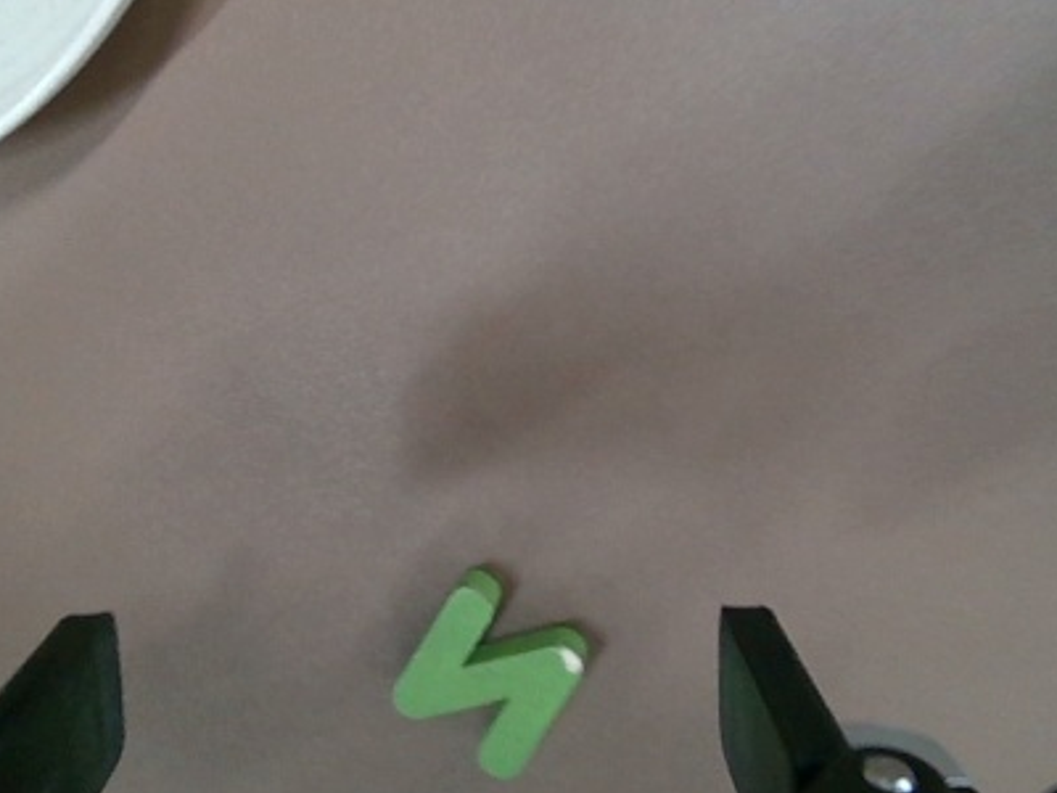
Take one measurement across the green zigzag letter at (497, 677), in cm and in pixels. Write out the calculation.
Actual size ≈ 2.9 cm
Edge pixels: (429, 632), (557, 717)
Size in pixels = √((557 − 429)² + (717 − 632)²) = 154 px
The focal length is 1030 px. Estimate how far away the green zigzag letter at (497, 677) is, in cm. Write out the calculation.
Depth = focal length × actual size ÷ size in pixels = 1030 × 2.9 ÷ 154 = 19.4 cm
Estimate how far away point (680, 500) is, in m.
0.196
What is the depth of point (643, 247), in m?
0.193
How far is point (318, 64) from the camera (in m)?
0.203
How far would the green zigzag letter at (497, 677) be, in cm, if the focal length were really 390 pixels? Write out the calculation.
Depth = focal length × actual size ÷ size in pixels = 390 × 2.9 ÷ 154 = 7.3 cm
